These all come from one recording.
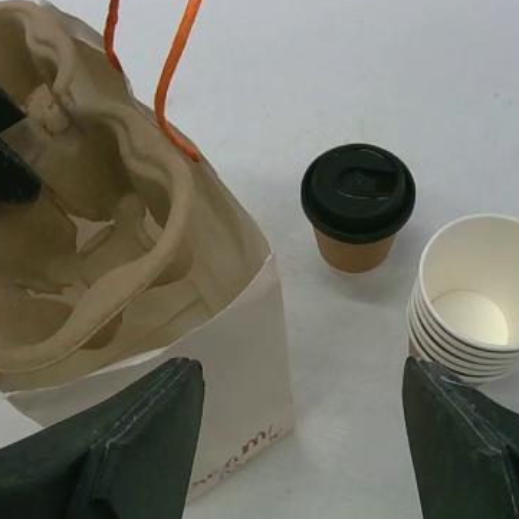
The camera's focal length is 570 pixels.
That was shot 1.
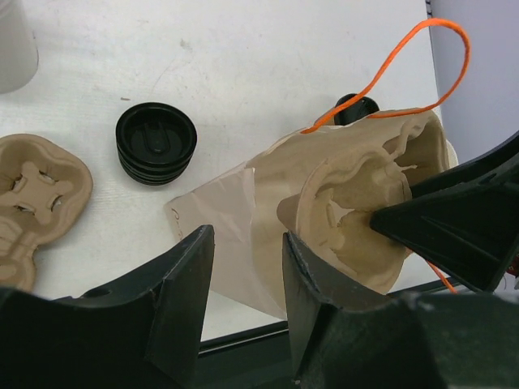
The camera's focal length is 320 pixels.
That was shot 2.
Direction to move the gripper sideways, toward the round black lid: left.
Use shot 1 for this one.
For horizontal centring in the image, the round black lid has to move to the left.
